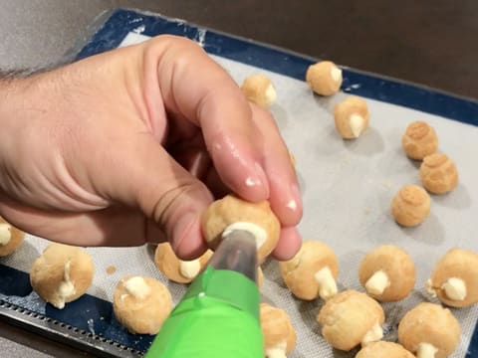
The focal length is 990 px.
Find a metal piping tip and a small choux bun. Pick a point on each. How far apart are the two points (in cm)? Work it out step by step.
Metal piping tip: at (237, 254), depth ≈ 40.8 cm
Small choux bun: at (241, 220), depth ≈ 44.4 cm
Gap across the image ≈ 1.3 cm
Depth gap = 44.4 - 40.8 = 3.6 cm
Distance = √(gap across the image² + depth gap²) = √(1.3² + 3.6²) = 3.8 cm
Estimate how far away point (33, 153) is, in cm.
50.3
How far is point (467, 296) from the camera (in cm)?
58.7
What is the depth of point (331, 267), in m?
0.602
